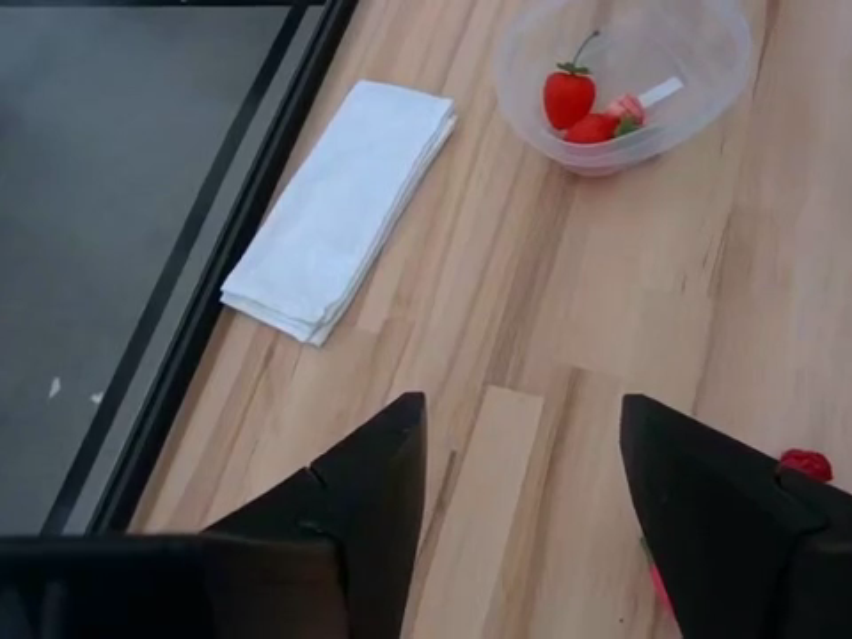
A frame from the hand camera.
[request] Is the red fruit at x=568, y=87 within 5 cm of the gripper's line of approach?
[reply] No.
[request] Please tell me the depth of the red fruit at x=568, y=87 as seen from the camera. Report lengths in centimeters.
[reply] 42.7 cm.
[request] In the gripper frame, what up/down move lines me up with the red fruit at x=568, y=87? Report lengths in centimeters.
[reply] 7.6 cm up.
